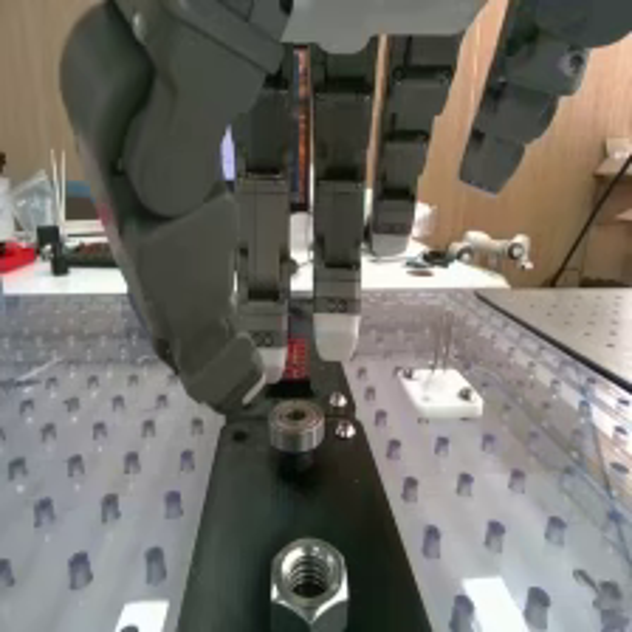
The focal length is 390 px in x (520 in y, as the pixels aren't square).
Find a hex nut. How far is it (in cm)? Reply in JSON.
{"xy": [308, 576], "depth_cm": 9.8}
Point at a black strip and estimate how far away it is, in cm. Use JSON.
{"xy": [371, 529], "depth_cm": 12.9}
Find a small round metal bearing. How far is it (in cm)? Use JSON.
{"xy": [297, 424], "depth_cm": 15.2}
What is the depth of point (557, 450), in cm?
18.4
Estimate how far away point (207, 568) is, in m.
0.114
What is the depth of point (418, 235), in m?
1.196
